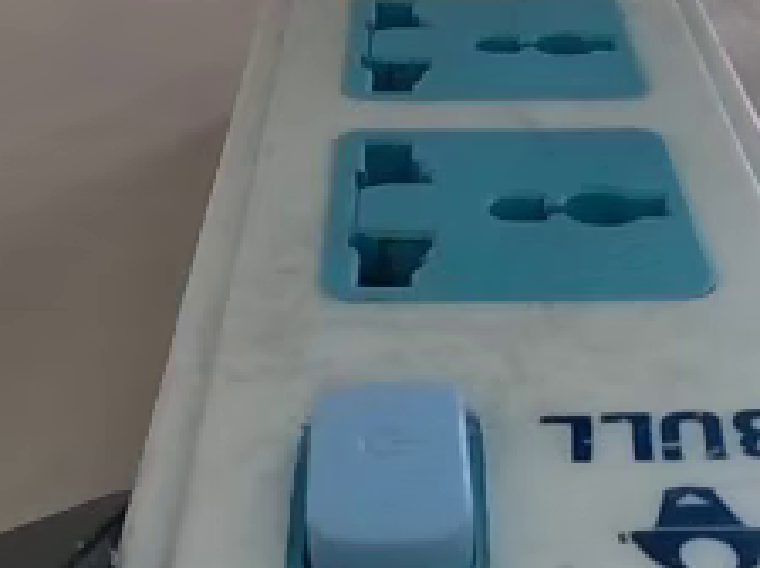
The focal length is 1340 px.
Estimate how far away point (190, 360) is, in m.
0.104
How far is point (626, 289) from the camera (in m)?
0.110
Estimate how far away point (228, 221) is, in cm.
12.3
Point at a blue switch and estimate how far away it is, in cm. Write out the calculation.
Position in the image: (386, 461)
Edge pixels: (302, 488), (477, 488)
Size in the image = 477 − 302 = 175 px
Physical size ≈ 1.1 cm
Distance from the camera = focal length × physical size ÷ size in the image = 1340 × 1.1 ÷ 175 = 8.4 cm
